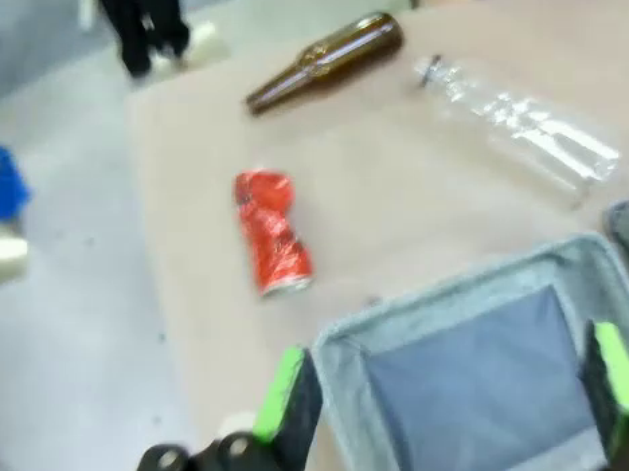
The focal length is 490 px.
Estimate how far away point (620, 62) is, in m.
0.57
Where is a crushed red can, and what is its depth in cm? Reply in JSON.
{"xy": [262, 191], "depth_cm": 45.4}
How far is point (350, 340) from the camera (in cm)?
43.4
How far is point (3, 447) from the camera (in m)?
1.14
